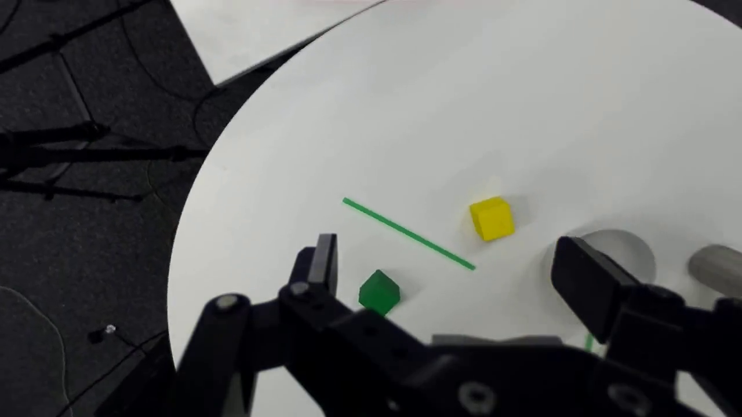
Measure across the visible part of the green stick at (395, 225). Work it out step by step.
Actual span ≈ 25.2 cm
Edges: (343, 198), (474, 268)
Span in pixels = √((474 - 343)² + (268 - 198)²) = 149 px
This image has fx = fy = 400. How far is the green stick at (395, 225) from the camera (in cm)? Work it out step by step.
Depth = focal length × actual span / span in pixels = 400 × 25.2 / 149 = 67.7 cm
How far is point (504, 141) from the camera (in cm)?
62.0
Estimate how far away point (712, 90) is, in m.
0.598
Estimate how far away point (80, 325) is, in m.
1.524
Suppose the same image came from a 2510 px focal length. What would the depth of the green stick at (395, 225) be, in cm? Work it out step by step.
Depth = focal length × actual span / span in pixels = 2510 × 25.2 / 149 = 424.5 cm
